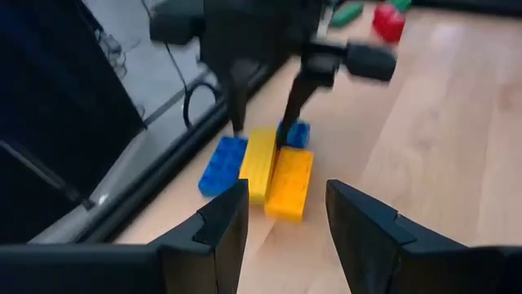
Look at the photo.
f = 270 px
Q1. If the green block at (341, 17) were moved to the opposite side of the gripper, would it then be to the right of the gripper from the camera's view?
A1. no

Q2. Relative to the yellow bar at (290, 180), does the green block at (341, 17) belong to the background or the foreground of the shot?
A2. the background

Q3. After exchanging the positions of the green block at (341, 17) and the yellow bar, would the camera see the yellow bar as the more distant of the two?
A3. yes

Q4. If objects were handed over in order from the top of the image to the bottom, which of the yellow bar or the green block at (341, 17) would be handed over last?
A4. the yellow bar

